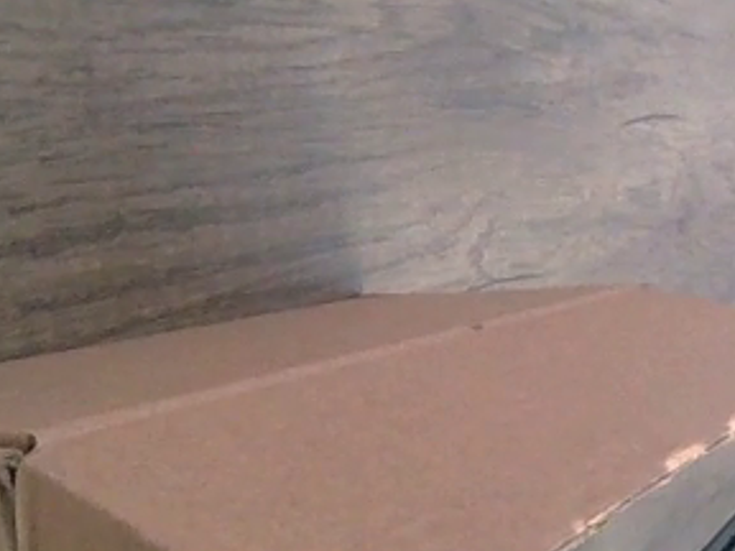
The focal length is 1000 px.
Query: What is the Euclidean distance between the surface at (445, 151) and the surface at (218, 108)?
Result: approximately 10.6 centimeters
Query: Tell me how far into the scene the surface at (251, 289) sits, measured from the camera.
Result: approximately 26.9 centimeters
Query: Determine whether the surface at (452, 445) or the surface at (218, 108) is closer to the camera.
Result: the surface at (452, 445)
Query: Is the surface at (154, 246) less than 54 centimeters away from where the picture was taken? (yes/no)
Result: yes
Query: Which is nearer in depth, the surface at (572, 3) or the surface at (116, 24)?
Result: the surface at (116, 24)
